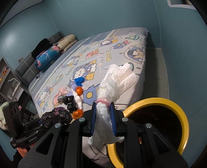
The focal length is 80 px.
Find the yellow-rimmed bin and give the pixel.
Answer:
(181, 113)

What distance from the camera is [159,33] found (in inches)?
37.87

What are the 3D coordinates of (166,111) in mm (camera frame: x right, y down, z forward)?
(227, 99, 205)

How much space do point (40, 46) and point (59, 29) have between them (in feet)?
3.644

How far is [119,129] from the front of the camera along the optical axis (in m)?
0.066

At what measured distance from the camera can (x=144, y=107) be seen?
23.9 centimetres

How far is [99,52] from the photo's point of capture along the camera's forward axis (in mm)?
769

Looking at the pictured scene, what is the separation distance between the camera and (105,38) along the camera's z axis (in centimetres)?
110.2

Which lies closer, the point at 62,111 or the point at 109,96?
the point at 109,96

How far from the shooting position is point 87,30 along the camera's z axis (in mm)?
1609

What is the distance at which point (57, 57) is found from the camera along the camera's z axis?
5.003 ft

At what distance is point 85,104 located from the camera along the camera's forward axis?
416 mm

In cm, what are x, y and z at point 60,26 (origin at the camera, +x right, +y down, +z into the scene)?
(-131.1, -176.5, 171.0)

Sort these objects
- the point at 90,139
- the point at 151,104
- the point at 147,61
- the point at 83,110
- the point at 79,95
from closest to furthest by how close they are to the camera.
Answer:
the point at 90,139 → the point at 151,104 → the point at 83,110 → the point at 79,95 → the point at 147,61

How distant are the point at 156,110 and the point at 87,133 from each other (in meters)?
0.276

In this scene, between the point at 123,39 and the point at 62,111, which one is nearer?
the point at 62,111

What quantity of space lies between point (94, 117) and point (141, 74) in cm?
43.3

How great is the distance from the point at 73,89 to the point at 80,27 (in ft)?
6.163
